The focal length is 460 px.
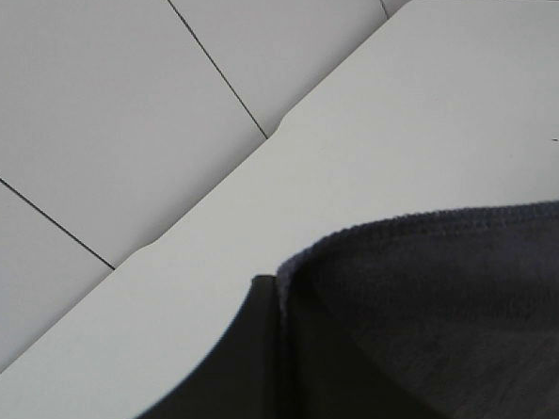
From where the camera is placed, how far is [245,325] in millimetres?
92

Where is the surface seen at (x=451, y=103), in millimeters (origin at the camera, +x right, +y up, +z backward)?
(260, 161, -700)

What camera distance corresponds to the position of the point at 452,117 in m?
0.68

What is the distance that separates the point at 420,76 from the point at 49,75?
22.98 inches

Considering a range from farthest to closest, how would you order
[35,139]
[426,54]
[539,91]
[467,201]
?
1. [426,54]
2. [35,139]
3. [539,91]
4. [467,201]

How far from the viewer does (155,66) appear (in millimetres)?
749

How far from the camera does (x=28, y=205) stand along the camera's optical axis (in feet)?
2.35

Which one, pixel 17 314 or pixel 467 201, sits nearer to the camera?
pixel 467 201

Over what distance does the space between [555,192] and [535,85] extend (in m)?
0.20

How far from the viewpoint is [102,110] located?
0.72 m

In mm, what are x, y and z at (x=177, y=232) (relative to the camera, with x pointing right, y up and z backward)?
(-185, -41, -844)

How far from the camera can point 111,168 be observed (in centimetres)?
76.1

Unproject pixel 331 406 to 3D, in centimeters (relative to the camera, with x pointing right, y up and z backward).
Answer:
(0.7, -2.7, -6.6)

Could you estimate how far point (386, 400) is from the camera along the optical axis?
6.8cm

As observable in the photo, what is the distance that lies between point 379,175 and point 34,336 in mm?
618

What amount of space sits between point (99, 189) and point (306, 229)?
0.35 meters

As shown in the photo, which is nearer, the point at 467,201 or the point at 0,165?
the point at 467,201

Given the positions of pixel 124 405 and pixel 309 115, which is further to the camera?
pixel 309 115

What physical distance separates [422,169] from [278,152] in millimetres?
299

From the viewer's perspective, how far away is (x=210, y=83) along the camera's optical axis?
81.6cm

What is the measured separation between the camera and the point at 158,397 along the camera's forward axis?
0.61m

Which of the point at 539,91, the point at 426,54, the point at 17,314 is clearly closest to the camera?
the point at 539,91

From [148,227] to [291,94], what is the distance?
38.0 cm
